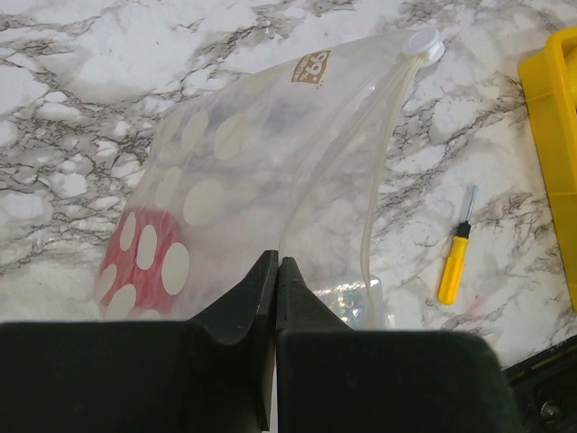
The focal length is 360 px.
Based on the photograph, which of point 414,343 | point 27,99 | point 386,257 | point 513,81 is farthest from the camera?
point 513,81

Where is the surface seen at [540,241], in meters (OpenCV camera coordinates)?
(0.335, 0.034, 0.468)

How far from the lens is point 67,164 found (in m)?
0.332

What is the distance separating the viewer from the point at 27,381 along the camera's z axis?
3.1 cm

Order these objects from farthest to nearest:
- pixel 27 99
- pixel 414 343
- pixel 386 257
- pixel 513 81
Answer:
1. pixel 513 81
2. pixel 386 257
3. pixel 27 99
4. pixel 414 343

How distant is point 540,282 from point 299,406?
0.557 metres

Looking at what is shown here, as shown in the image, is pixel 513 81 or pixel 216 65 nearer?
pixel 216 65

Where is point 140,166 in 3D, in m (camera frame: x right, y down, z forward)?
(-0.143, -0.048, 0.348)

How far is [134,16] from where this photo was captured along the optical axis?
34.5cm

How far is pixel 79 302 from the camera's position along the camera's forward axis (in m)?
0.335

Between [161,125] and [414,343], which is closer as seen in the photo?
[414,343]

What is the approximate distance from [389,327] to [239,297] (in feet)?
1.185

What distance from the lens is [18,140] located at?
32.3 cm

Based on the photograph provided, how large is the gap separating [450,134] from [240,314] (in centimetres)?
42.4

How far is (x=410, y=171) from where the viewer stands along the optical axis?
41.9 centimetres

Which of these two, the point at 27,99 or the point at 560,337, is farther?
the point at 560,337

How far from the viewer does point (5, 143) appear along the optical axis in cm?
32.0

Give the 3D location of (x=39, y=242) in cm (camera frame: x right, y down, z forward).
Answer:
(-22.7, 2.4, 32.7)

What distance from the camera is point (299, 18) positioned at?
0.385 meters

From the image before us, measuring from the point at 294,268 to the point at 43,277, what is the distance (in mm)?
308

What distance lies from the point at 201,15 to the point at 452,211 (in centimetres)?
35.6

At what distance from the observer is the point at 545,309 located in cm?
47.1

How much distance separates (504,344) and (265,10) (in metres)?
0.493
